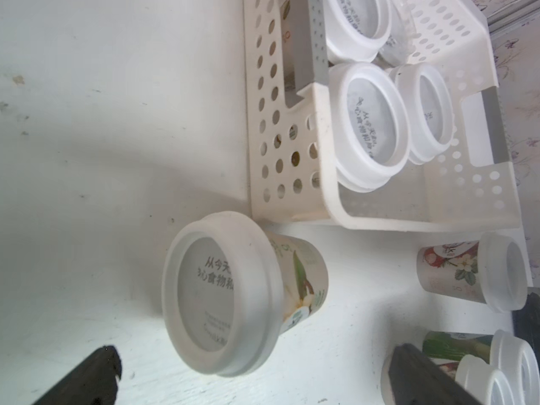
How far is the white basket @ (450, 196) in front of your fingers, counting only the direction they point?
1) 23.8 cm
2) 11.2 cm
1

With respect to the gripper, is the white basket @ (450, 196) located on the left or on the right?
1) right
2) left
1

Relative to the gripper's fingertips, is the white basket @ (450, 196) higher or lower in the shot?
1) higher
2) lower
1

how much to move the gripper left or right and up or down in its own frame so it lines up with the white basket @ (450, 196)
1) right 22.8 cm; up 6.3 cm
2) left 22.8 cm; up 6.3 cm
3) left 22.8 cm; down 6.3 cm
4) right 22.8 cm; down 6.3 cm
4

